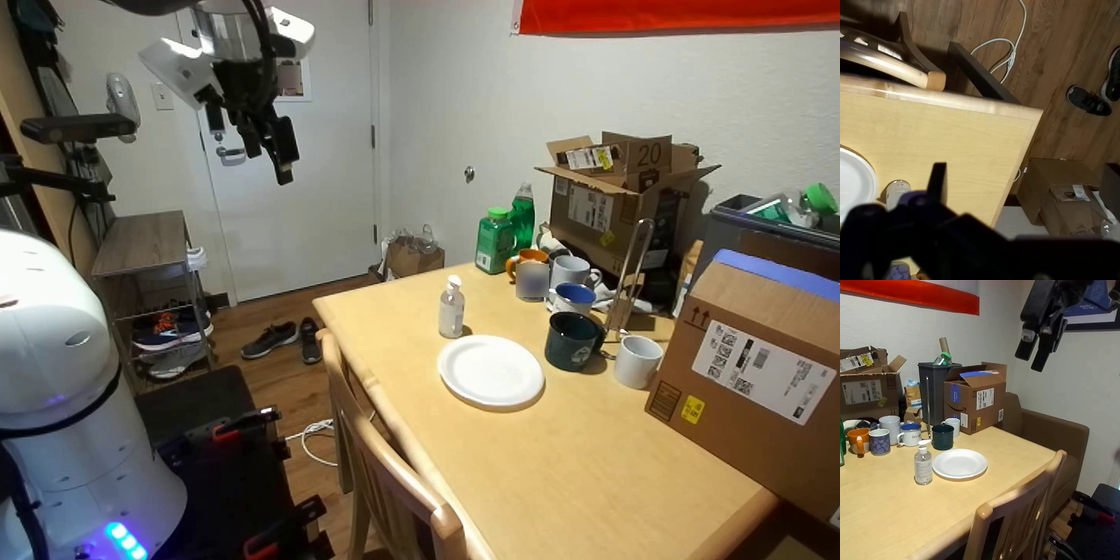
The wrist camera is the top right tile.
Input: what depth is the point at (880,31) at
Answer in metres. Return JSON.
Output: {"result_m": 1.200}
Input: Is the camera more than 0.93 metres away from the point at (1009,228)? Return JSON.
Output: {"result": true}
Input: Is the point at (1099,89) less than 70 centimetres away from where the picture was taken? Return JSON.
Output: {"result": false}
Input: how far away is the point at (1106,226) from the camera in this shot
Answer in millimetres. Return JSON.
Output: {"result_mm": 1601}
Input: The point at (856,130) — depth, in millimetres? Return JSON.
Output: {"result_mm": 570}
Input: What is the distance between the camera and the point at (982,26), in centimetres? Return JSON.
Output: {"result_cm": 132.2}
